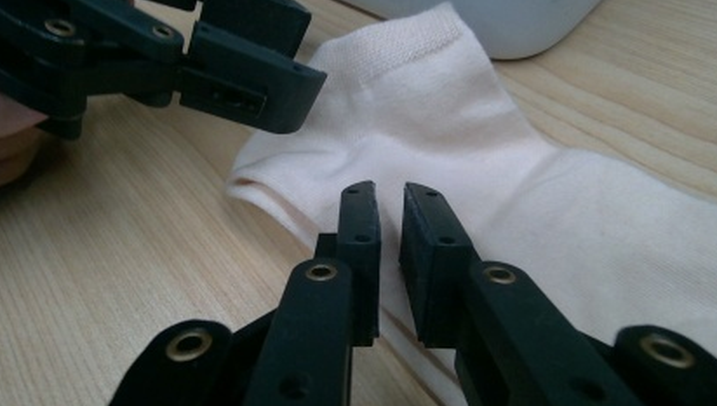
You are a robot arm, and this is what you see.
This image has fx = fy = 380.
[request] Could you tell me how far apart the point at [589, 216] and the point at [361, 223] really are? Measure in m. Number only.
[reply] 0.078
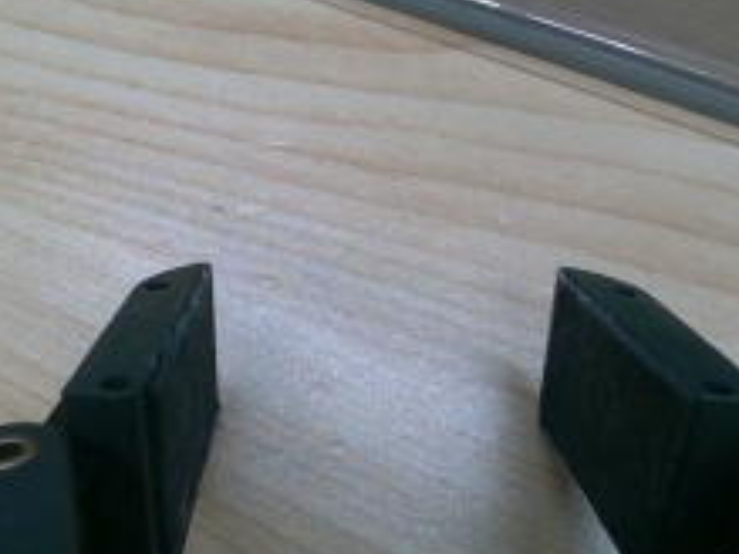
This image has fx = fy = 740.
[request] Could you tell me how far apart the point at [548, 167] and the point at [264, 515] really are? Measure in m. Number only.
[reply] 0.078
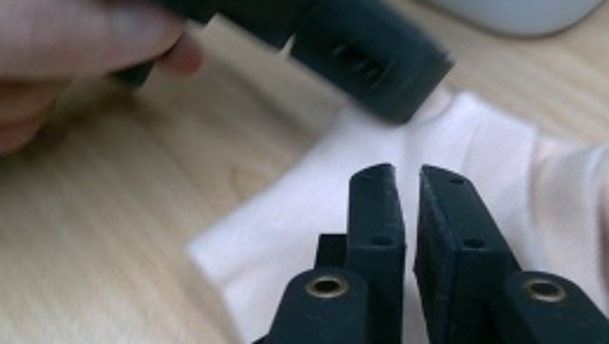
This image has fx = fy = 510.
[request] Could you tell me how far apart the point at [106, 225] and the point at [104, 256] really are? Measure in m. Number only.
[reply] 0.010
